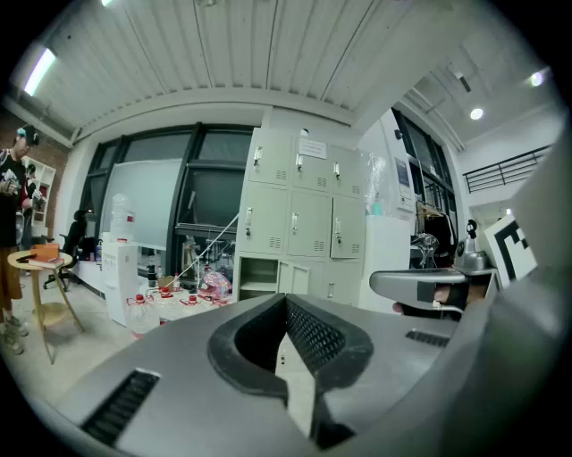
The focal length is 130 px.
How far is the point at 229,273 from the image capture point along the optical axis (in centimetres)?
158.0

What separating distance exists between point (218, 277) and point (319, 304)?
4.618 ft

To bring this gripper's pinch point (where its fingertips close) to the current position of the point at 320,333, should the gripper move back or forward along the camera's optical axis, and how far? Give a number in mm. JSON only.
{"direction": "back", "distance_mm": 47}

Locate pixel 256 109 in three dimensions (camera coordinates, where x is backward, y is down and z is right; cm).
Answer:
(-129.4, -142.5, -34.6)

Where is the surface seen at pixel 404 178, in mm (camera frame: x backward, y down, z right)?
(-1521, -708, 1746)

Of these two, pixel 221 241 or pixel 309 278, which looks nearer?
pixel 309 278

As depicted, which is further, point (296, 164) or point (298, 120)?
point (298, 120)

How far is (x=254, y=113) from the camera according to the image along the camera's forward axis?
4.467ft

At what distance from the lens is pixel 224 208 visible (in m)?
1.571

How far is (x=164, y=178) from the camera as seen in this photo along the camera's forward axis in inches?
54.04

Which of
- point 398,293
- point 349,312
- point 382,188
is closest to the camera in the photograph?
point 349,312

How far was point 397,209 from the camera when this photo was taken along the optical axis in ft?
4.844

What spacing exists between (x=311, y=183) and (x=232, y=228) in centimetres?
101.0

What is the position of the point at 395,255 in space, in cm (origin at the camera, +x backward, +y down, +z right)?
(-88.8, 22.9, 88.5)

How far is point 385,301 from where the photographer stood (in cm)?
81.5

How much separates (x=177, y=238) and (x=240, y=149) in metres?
1.405

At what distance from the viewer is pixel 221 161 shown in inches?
56.82

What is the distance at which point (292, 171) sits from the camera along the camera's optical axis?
85.7 centimetres

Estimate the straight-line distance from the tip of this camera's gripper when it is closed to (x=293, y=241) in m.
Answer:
0.725

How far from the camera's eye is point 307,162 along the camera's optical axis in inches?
34.52

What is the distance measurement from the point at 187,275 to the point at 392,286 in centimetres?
206.8

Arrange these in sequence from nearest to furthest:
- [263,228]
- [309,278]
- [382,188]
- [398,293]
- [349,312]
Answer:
[349,312]
[398,293]
[309,278]
[263,228]
[382,188]

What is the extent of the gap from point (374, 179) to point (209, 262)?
200.7 cm

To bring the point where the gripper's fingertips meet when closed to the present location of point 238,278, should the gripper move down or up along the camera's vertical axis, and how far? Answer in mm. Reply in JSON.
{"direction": "down", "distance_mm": 262}

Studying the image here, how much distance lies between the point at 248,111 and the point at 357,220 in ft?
5.688

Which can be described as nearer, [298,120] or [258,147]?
[258,147]

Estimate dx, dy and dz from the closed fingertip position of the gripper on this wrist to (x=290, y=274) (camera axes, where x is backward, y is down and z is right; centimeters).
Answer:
(-60.2, 20.6, 2.0)
